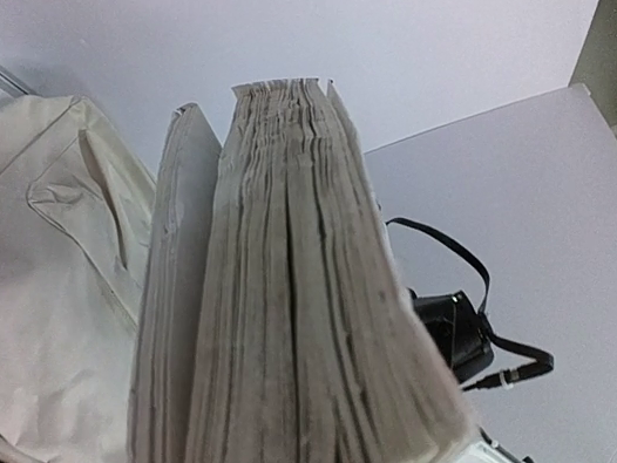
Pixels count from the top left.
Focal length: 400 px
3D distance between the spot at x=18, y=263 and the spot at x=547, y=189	88.1 centimeters
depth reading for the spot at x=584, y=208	70.7 centimeters
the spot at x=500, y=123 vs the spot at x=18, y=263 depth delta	58.0 centimeters
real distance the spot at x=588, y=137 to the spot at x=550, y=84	14.9 centimeters
